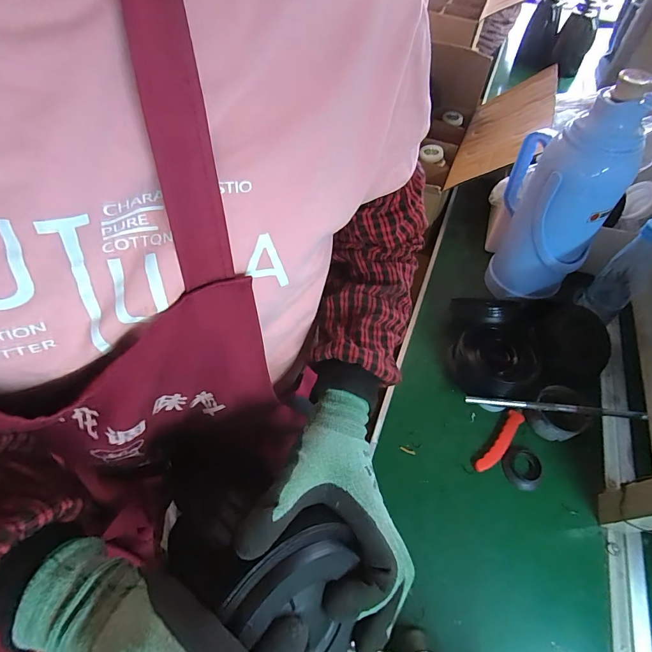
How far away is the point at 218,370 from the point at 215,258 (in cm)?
10.1

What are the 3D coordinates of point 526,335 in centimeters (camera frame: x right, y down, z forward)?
(34.3, 1.6, 58.1)

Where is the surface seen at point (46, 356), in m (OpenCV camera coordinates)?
(-0.140, 0.015, 0.194)

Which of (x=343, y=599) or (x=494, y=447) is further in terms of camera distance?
(x=494, y=447)

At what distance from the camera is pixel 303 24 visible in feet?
0.541

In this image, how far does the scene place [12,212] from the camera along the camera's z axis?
6.02 inches

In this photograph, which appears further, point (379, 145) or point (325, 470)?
point (325, 470)

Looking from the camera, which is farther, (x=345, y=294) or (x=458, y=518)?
(x=458, y=518)

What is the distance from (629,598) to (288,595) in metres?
0.485

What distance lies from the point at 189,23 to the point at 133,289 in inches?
4.82

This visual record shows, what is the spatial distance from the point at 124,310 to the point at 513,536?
53.7 cm

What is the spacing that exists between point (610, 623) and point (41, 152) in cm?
68.2

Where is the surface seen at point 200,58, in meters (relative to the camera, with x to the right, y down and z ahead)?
(-0.054, -0.116, 0.154)

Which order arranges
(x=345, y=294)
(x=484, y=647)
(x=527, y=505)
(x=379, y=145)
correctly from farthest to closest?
(x=527, y=505), (x=484, y=647), (x=345, y=294), (x=379, y=145)

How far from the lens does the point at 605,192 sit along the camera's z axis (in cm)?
46.0

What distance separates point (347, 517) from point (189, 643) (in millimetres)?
108

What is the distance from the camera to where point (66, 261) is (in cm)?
17.1

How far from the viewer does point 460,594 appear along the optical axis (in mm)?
444

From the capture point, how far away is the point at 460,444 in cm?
53.7

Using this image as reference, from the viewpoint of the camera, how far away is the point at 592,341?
555 millimetres

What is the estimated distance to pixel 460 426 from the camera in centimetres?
55.3

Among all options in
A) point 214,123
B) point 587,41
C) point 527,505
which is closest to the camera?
point 214,123

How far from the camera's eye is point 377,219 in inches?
12.87
